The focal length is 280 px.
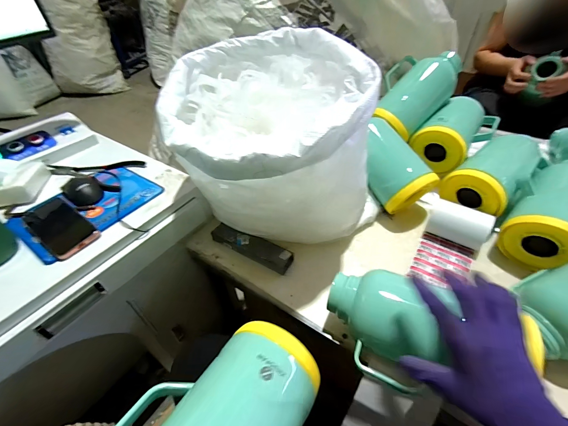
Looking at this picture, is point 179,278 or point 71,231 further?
point 71,231

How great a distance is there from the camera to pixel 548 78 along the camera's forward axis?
0.887 m

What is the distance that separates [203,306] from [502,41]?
1.449 metres

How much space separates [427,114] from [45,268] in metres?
0.898

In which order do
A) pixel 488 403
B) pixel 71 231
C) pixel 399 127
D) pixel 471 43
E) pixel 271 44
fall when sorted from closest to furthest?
pixel 488 403 < pixel 271 44 < pixel 399 127 < pixel 71 231 < pixel 471 43

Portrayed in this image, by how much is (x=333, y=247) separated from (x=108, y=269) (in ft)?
1.492

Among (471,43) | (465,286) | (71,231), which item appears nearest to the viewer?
(465,286)

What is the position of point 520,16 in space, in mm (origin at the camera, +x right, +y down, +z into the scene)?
(884, -736, 1038)

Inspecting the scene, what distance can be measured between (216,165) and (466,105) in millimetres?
694

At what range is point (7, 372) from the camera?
1.398ft

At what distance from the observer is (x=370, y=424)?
1.475 feet

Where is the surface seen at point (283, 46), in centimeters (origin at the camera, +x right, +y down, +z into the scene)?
(0.0, -32.8, 54.6)

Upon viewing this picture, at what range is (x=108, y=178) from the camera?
65.7cm

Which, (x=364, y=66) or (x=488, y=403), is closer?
(x=488, y=403)

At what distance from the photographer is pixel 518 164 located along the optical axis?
60.4 centimetres

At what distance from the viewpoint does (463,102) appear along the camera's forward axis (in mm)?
725

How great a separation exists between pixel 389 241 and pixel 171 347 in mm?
631

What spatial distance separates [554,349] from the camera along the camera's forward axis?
0.401 m

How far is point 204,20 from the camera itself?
2.541 ft

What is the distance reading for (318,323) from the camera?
507mm

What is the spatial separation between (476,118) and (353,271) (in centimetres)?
51.4

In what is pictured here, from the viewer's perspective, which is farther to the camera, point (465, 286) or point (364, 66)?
point (364, 66)

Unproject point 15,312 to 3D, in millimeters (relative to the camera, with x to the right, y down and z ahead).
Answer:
(-408, 151, 422)
